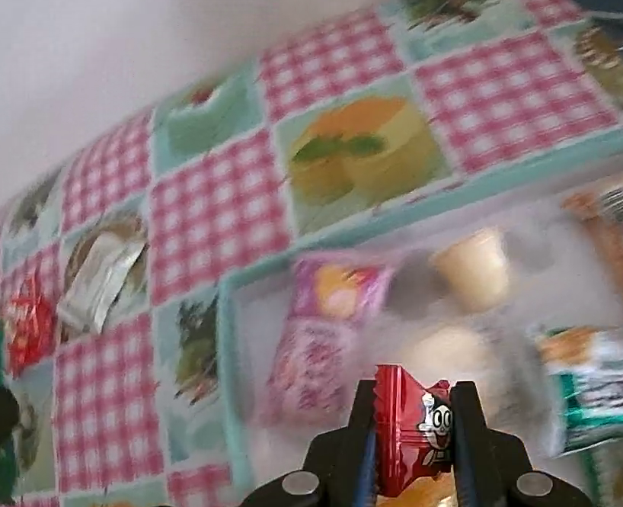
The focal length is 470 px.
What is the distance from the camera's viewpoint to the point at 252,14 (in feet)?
1.379

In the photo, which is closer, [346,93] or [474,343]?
[474,343]

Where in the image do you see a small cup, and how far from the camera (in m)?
[472,267], 0.223 m

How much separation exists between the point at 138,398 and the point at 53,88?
0.353m

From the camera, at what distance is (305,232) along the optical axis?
318mm

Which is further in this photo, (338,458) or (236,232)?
(236,232)

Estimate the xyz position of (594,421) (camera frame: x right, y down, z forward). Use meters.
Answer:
(0.108, 0.067, 0.150)

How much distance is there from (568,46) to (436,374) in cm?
29.4

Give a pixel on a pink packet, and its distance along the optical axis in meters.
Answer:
(320, 343), 0.229 meters

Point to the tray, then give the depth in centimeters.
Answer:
(230, 387), 25.3 centimeters

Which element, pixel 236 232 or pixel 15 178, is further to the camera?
pixel 15 178

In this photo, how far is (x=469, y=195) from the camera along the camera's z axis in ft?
0.839

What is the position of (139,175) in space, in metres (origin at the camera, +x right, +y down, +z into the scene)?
(-0.164, -0.072, 0.418)

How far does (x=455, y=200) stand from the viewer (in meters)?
0.259

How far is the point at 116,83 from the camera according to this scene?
0.456 meters

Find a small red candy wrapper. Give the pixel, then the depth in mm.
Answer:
[412,438], 92 mm

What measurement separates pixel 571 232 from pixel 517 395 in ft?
0.376

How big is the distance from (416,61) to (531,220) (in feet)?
0.587

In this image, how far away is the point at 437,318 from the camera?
0.249 m

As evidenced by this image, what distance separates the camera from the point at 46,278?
0.420m

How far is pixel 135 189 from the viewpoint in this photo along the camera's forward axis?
414 mm
